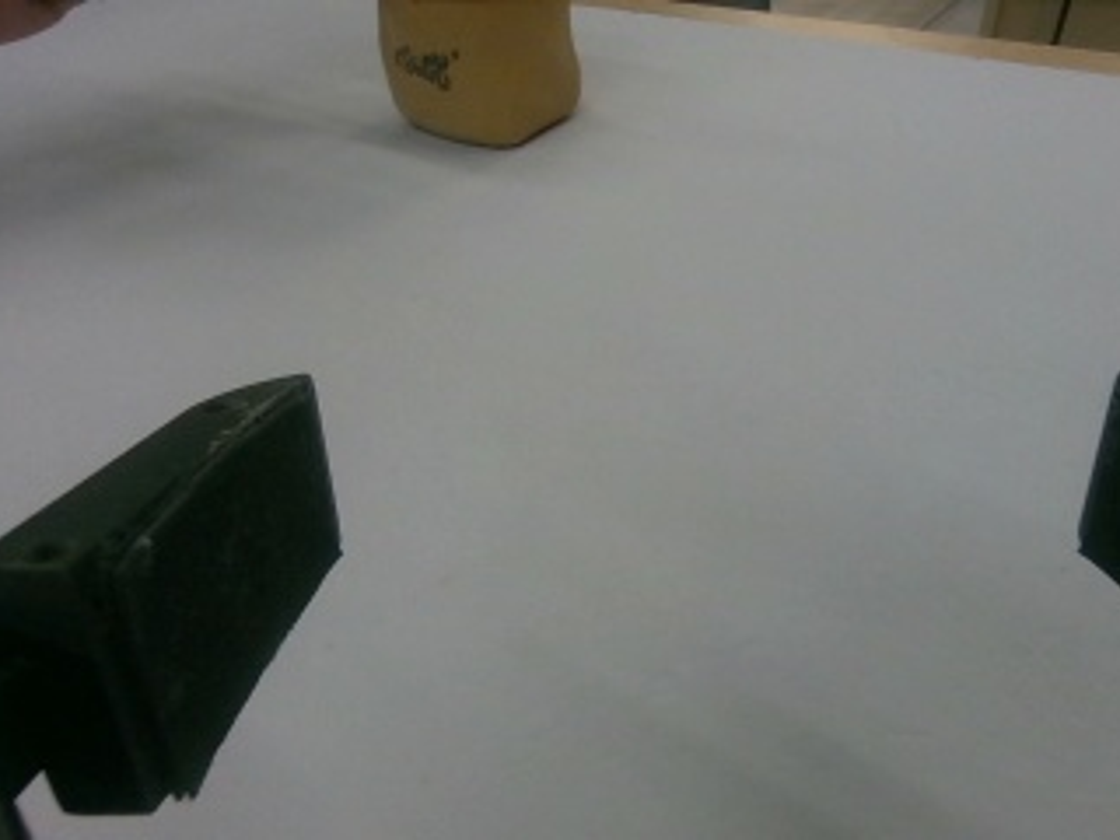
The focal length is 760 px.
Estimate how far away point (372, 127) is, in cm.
34.6
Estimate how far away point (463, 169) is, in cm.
30.8
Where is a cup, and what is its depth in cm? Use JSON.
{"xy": [477, 68], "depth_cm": 29.9}
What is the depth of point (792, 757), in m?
0.13
